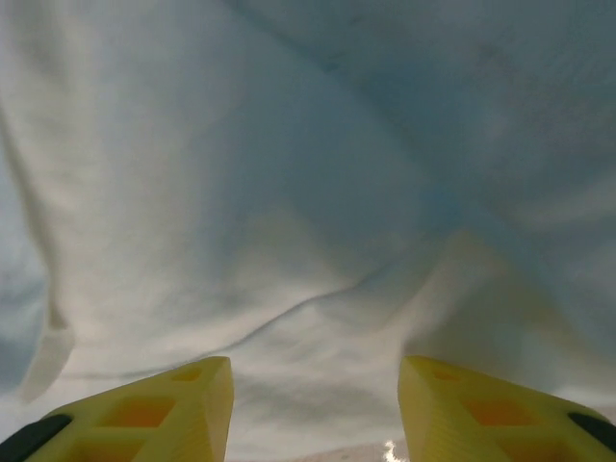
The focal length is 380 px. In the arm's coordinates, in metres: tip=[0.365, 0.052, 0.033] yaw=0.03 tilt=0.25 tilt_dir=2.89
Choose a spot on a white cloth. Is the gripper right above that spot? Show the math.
White cloth: at (313, 192)
Spot straight below the gripper: (332, 320)
Error right in the picture ≈ -0.006 m
Error up in the picture ≈ 0.040 m
Picture right, in the arm's axes = (cos(yaw), sin(yaw)) = (cos(0.03), sin(0.03)) = (1.000, 0.030)
Picture up, in the arm's axes = (-sin(yaw), cos(yaw)) = (-0.030, 1.000)
Move = error right * picture right + error up * picture up = -0.006 * (1.000, 0.030) + 0.040 * (-0.030, 1.000) = (-0.007, 0.040) m
Goal = tip + move = (0.365, 0.052) + (-0.007, 0.040) = (0.358, 0.092) m
Length of the move = sqrt((-0.007)^2 + 0.040^2) = 0.041 m
Lined up (within 0.02 m)? 0.041 >= 0.02, so no
